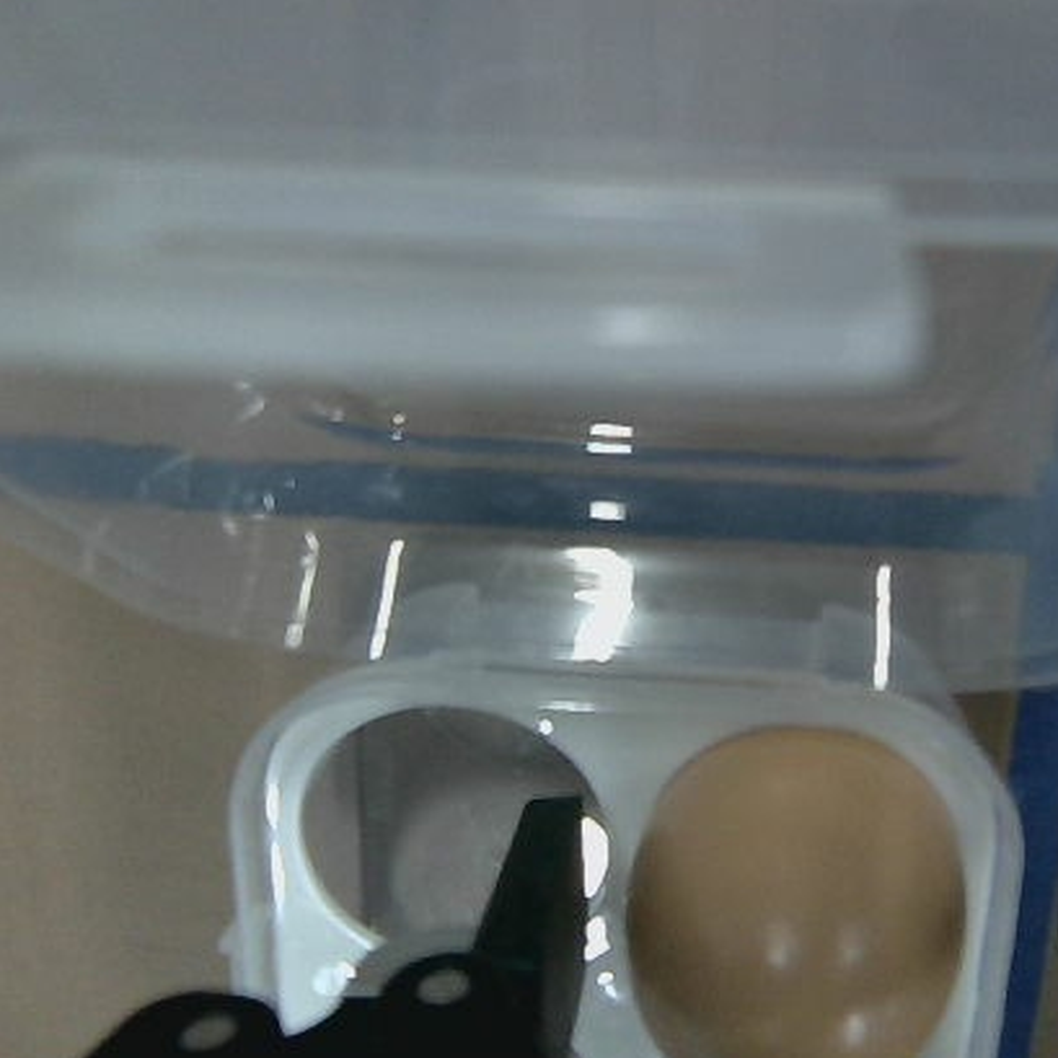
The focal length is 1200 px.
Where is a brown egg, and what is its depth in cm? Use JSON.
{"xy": [798, 867], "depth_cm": 12.9}
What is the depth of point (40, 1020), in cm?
20.4
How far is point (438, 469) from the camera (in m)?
0.173
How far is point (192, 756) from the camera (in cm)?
18.9
